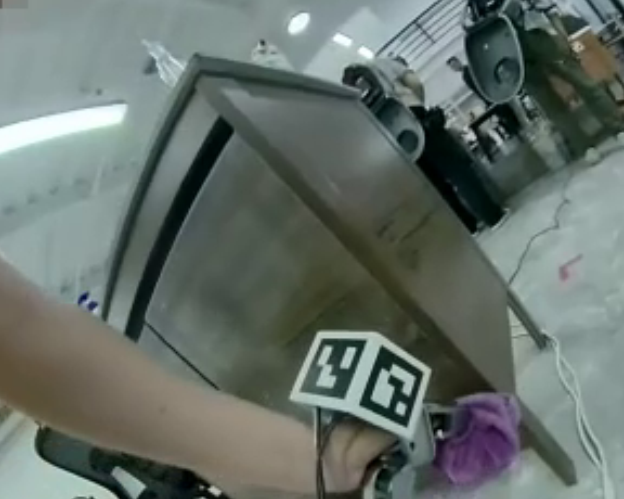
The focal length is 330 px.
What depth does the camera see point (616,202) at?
About 0.948 m from the camera.
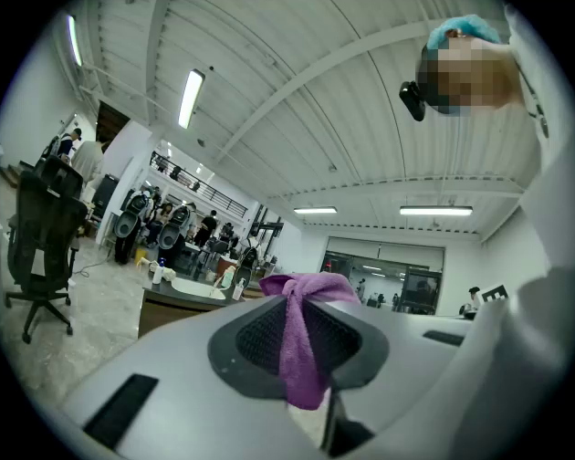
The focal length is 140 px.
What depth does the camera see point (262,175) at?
About 3.131 m from the camera.
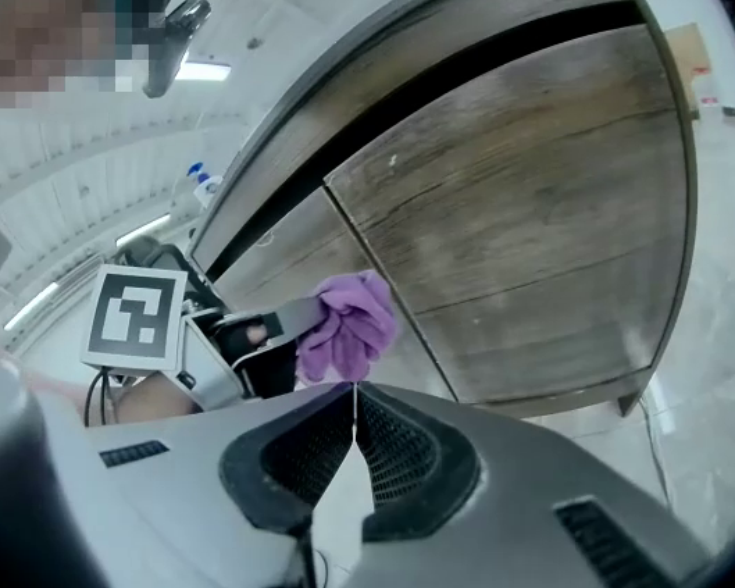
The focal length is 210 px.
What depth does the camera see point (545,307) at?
About 0.206 m from the camera.
